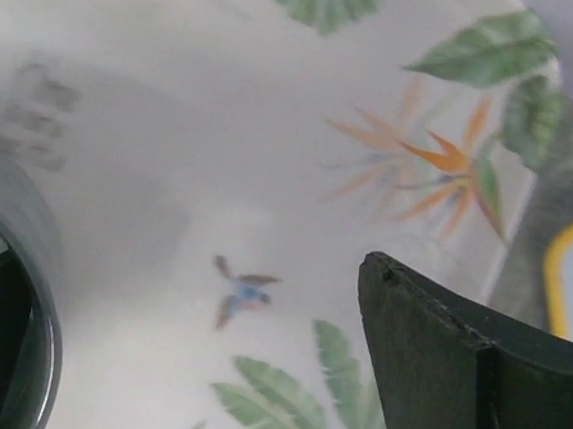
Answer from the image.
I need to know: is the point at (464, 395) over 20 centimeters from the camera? No
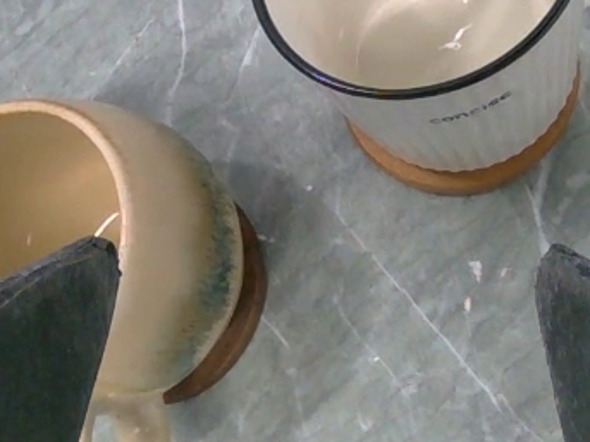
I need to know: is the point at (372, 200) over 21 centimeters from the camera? Yes
